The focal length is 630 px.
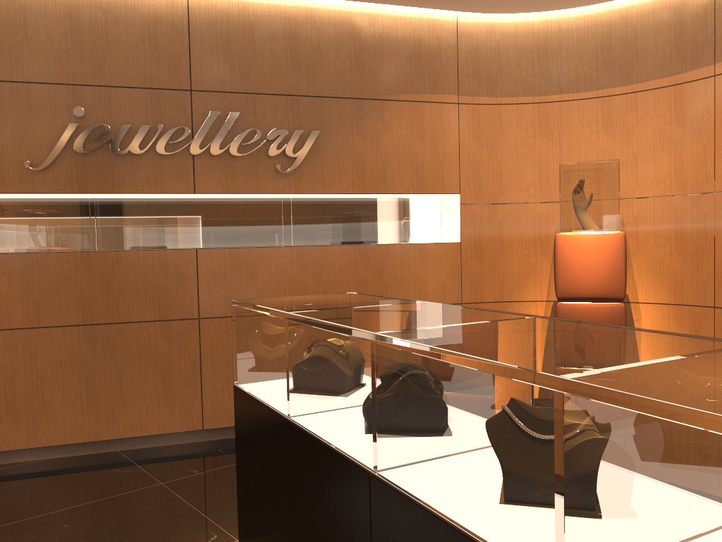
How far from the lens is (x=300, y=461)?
2.10 m

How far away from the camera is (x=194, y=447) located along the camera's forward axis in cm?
458

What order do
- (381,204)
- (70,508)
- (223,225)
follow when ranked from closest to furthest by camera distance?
(70,508)
(223,225)
(381,204)

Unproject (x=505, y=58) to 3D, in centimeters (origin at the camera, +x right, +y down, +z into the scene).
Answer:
(121, -177, 524)

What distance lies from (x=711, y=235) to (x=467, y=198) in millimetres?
1829

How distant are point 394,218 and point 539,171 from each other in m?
1.31

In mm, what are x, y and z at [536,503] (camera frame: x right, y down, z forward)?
(314, 417, 1122)

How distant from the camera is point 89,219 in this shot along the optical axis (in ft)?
14.4

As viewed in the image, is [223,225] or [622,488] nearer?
[622,488]

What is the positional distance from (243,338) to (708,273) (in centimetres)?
362

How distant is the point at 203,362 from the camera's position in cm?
464

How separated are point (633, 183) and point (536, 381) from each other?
4.38 meters

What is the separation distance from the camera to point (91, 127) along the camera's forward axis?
4.31 metres

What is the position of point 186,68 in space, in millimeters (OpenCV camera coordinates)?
(-1264, -1468, 4529)

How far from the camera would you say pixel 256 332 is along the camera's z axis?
2.47 metres

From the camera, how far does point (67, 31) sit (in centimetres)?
429

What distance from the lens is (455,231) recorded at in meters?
5.22

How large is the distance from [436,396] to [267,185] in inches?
141

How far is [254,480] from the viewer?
2.55 metres

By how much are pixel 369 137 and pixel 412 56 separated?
0.77 m

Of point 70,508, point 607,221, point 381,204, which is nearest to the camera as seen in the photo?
point 70,508

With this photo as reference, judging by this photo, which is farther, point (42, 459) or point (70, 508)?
point (42, 459)

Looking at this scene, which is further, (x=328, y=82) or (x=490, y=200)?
(x=490, y=200)
